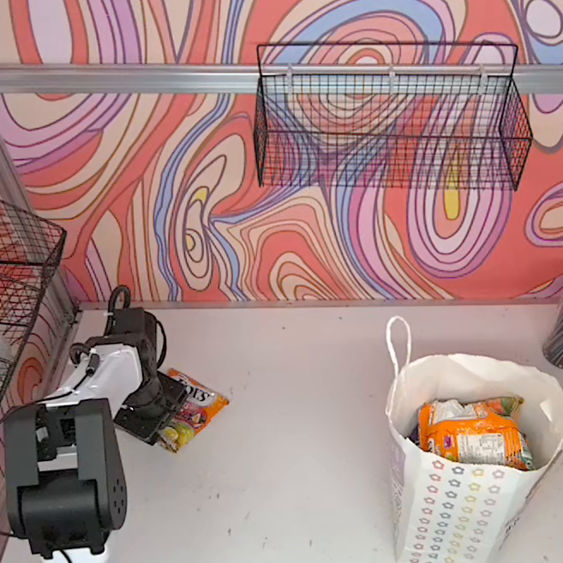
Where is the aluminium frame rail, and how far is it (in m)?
(281, 79), 0.902 m
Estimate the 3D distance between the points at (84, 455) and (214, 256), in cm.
68.8
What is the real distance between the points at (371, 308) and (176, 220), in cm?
41.4
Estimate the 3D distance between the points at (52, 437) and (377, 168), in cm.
70.6
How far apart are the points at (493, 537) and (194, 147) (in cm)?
75.7
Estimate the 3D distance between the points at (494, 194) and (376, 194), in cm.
20.8
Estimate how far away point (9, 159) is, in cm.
101.8
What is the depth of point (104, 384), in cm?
66.2
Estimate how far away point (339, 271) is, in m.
1.230
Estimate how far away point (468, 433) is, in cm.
81.1
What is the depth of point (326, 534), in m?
0.934
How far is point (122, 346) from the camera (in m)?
0.753
